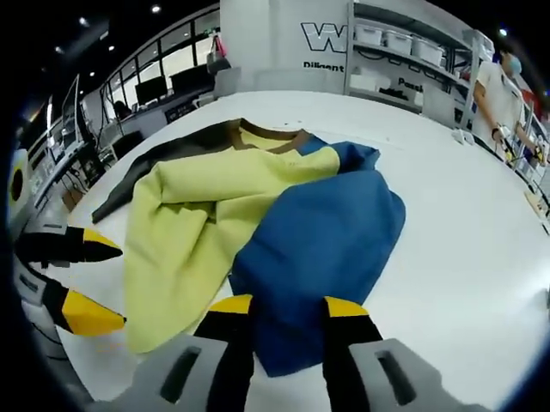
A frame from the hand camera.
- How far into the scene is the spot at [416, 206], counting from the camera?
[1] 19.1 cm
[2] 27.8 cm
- [1] 19.1 cm
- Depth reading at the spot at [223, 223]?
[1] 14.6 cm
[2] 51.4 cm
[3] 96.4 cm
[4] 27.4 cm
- [1] 14.6 cm
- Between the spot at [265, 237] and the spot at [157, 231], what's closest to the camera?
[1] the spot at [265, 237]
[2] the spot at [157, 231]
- [1] the spot at [265, 237]
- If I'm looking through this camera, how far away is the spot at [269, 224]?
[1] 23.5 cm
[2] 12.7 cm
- [2] 12.7 cm
